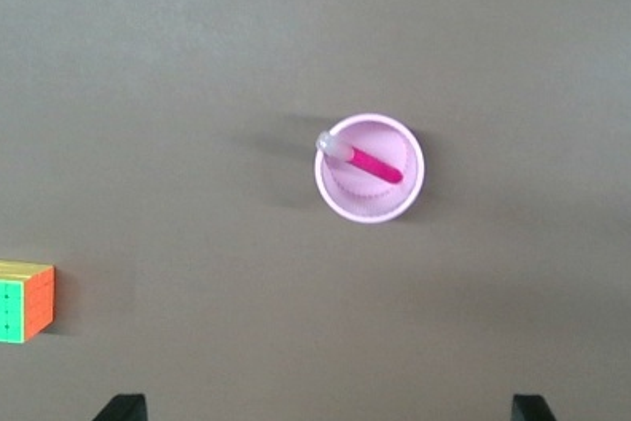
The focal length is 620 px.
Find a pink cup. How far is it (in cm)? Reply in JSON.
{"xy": [367, 201], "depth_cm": 58.1}
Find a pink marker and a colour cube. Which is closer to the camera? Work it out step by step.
Pink marker: at (330, 145), depth ~ 50.0 cm
Colour cube: at (5, 297), depth ~ 55.8 cm
Comparison: 50.0 < 55.8
Closer: pink marker
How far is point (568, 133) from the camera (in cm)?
60.6
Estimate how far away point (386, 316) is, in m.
0.63
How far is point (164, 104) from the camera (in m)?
0.59
